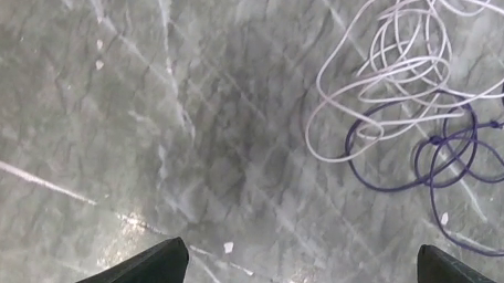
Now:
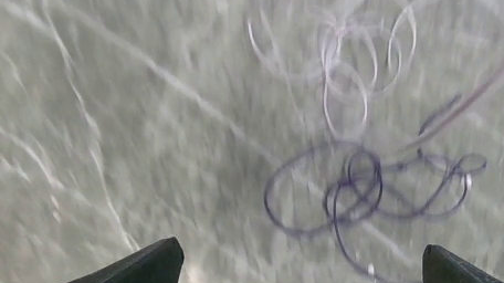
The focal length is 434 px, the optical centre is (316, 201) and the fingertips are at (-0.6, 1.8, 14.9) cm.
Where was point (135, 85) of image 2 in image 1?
out of view
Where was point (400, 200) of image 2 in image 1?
[491, 152]
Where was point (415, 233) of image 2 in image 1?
[497, 190]
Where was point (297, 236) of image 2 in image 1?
[377, 162]
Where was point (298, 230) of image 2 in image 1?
[380, 157]
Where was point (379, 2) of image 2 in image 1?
out of view
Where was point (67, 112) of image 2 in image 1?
out of view
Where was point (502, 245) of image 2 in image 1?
out of view
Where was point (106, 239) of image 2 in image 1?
[156, 109]
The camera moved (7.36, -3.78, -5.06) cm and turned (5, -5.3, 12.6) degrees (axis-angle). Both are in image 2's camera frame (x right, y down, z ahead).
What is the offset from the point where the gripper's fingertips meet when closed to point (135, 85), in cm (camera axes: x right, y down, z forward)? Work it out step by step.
Same point in image 1: out of view, so can't triangulate
Estimated depth ≈ 31.0 cm
Right of the camera ≈ -13.1 cm
Down from the camera ≈ -8.4 cm
From the fingertips = (right, down, depth) − fingertips = (-13.1, -8.4, 31.0) − (-0.6, 1.8, 14.9) = (-12.5, -10.2, 16.1) cm
If I closed now, would that point be between the fingertips? no
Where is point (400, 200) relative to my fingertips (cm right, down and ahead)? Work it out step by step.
Same point in image 1: (491, 152)
Lens distortion: small
Corrected for the turn = (491, 152) rotated by (-5, 5.3, -12.6) degrees = (526, 146)
Parallax in x = 526 − 400 = 126 px
Pixels from centre = 526 − 316 = 210 px
Depth = (focal length × move right − pixels from centre × move ahead) / parallax = (434 × 7.36 − 210 × (-5.06)) / 126 = (3194.24 − (-1062.6)) / 126 = 4256.84 / 126 = 33.8 cm
Right of the camera = (x − centre x) × depth / focal length = (400 − 316) × 33.8 / 434 = 6.5 cm
Down from the camera = (y − centre y) × depth / focal length = (200 − 201) × 33.8 / 434 = -0.1 cm
From the fingertips = (right, down, depth) − fingertips = (6.5, -0.1, 33.8) − (-0.6, 1.8, 14.9) = (7.1, -1.9, 18.9) cm
If I closed now, would that point be between the fingertips? no
